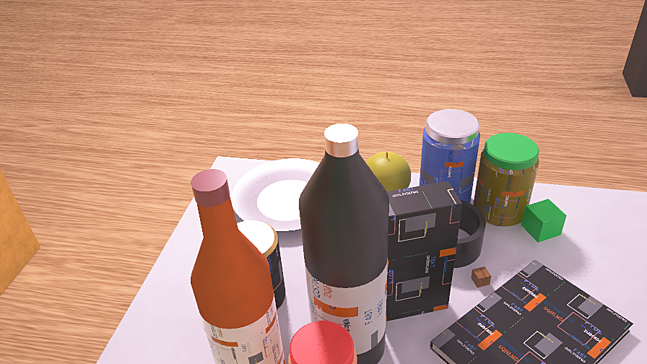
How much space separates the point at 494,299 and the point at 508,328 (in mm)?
45

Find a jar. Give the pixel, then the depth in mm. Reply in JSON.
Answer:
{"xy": [450, 150], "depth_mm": 776}

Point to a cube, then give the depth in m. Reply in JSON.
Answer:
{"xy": [481, 276], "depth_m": 0.737}

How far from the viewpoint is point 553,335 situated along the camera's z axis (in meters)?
0.67

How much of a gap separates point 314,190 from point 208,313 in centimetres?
15.3

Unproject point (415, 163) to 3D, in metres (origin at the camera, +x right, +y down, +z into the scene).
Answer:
(0.392, -0.078, 2.384)

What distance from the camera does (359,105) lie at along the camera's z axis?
9.114 feet

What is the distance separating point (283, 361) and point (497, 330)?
0.855ft

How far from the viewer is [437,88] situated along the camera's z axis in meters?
2.87

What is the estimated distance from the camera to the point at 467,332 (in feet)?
2.21

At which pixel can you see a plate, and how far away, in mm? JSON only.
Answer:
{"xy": [273, 193], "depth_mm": 915}

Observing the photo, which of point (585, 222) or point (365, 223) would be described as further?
point (585, 222)

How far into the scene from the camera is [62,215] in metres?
2.24

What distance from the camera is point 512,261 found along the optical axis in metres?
0.78

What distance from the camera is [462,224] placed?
0.83 meters

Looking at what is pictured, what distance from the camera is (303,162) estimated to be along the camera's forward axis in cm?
95.3

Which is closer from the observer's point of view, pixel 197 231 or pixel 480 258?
pixel 480 258

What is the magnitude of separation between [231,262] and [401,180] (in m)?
0.41

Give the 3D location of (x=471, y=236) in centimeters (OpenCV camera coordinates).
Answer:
(20.0, 7.3, 75.4)

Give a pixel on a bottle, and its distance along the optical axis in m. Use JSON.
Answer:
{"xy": [346, 243], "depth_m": 0.518}

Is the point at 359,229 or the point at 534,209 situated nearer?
the point at 359,229
